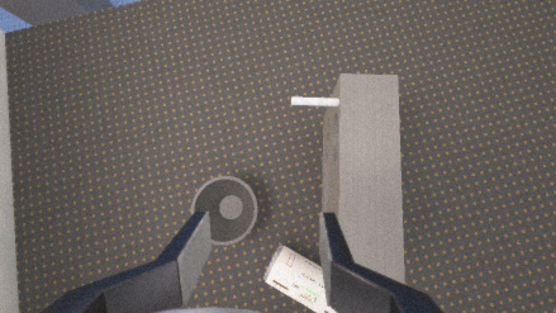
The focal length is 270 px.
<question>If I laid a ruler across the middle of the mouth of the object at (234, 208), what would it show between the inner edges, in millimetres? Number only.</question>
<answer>87</answer>
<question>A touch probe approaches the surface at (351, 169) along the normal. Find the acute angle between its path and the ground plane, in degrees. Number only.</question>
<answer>90</answer>
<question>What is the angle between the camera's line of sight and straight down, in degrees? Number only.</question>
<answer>7</answer>
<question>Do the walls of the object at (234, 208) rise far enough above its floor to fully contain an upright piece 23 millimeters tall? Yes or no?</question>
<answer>yes</answer>
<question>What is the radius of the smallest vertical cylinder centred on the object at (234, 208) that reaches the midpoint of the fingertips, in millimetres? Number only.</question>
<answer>94</answer>
